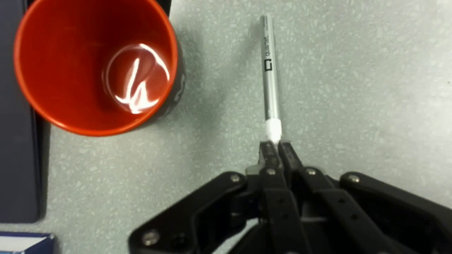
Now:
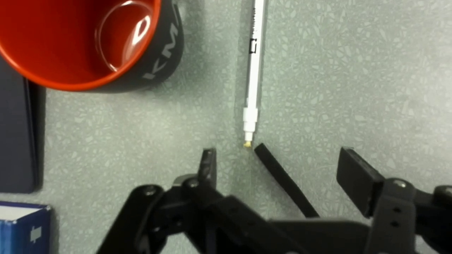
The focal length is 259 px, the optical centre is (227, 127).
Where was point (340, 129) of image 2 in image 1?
[323, 156]
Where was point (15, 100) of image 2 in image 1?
[22, 134]
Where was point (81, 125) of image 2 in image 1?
[85, 156]
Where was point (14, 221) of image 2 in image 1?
[22, 252]
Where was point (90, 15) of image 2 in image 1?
[99, 56]
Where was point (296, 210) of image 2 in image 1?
hidden
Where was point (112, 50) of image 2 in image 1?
[117, 86]
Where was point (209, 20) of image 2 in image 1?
[207, 60]
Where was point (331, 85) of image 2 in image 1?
[314, 117]
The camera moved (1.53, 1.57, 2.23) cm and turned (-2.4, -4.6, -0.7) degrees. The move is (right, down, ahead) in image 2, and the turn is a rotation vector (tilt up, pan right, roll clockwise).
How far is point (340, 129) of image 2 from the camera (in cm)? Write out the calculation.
In image 1: (323, 156)
Lens distortion: small
With the camera's turn undone = (323, 156) rotated by (2.4, 4.6, 0.7) degrees = (347, 147)
Disparity in y = 147 - 129 = 18 px
Pixels from centre = 147 - 127 = 20 px
Depth = (focal length × move down - pixels from centre × move ahead) / disparity = (259 × 1.57 - 20 × 2.23) / 18 = (406.63 - 44.6) / 18 = 362.03 / 18 = 20.1 cm
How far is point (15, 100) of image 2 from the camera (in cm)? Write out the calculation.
In image 1: (22, 134)
Lens distortion: small
With the camera's turn undone = (22, 134) rotated by (2.4, 4.6, 0.7) degrees = (54, 121)
Disparity in x = 54 - 15 = 39 px
Pixels from centre = 54 - 227 = -173 px
Depth = (focal length × move right - pixels from centre × move ahead) / disparity = (259 × 1.53 - (-173) × 2.23) / 39 = (396.27 - (-385.79)) / 39 = 782.06 / 39 = 20.1 cm
